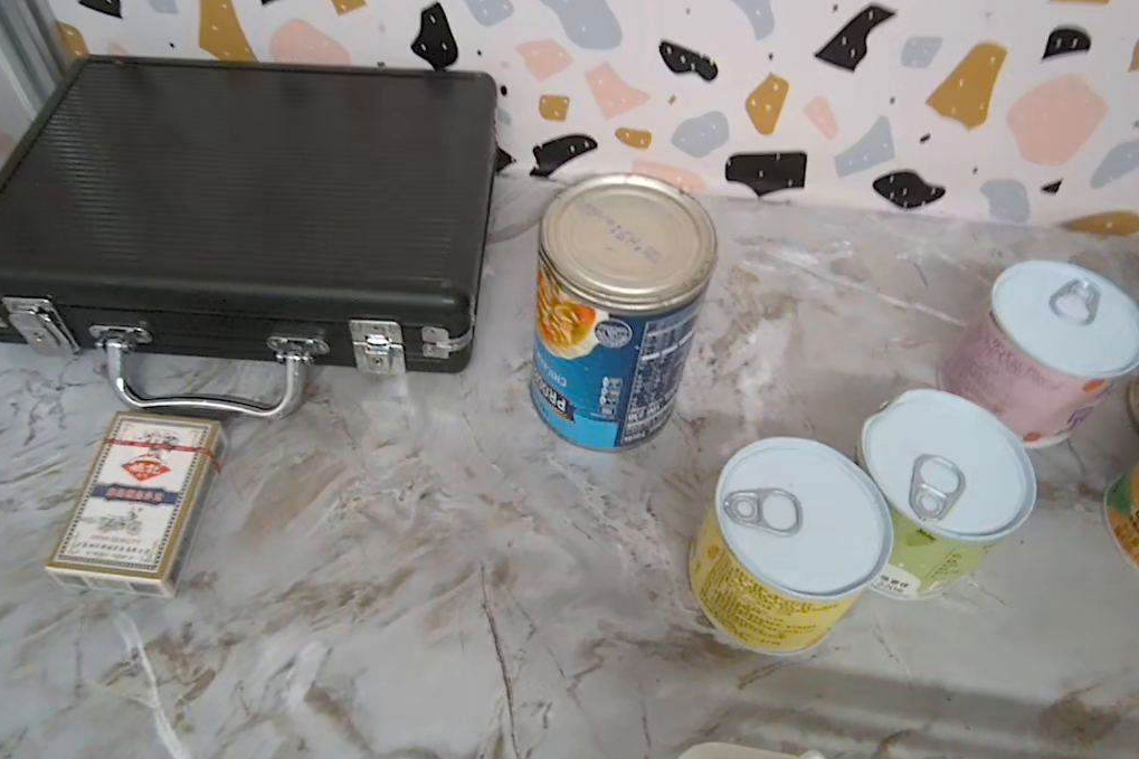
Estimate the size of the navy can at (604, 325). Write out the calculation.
Actual size ≈ 13.4 cm
Opposite edges: (572, 440), (647, 177)
Size in the image = √((647 − 572)² + (440 − 177)²) = 273 px
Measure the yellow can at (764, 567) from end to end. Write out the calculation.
Actual size ≈ 9.3 cm
Opposite edges: (719, 628), (847, 458)
Size in the image = √((847 − 719)² + (628 − 458)²) = 213 px
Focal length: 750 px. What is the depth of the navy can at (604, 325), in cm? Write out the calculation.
Distance = focal length × actual size / size in the image = 750 × 13.4 / 273 = 36.8 cm
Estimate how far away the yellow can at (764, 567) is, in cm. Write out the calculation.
Distance = focal length × actual size / size in the image = 750 × 9.3 / 213 = 32.7 cm
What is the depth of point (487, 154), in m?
0.468
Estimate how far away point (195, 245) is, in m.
0.421
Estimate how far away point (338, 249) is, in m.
0.416
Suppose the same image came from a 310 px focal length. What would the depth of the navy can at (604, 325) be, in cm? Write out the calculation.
Distance = focal length × actual size / size in the image = 310 × 13.4 / 273 = 15.2 cm
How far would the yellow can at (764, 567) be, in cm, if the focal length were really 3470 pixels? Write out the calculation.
Distance = focal length × actual size / size in the image = 3470 × 9.3 / 213 = 151.5 cm
